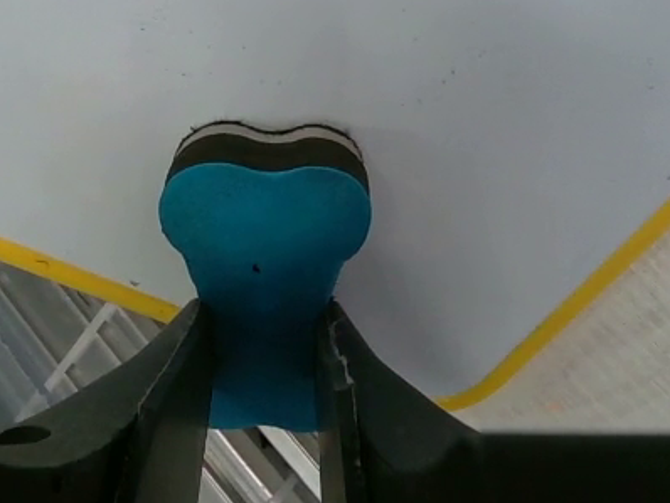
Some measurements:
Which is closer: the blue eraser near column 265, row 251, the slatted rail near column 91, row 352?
the blue eraser
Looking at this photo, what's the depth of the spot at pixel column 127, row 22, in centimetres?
12.4 cm
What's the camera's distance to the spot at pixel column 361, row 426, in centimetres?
8.1 cm
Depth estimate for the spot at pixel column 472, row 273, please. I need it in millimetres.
174 mm
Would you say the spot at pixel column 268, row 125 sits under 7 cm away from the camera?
no
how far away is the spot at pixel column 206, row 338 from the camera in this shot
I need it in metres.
0.127 m
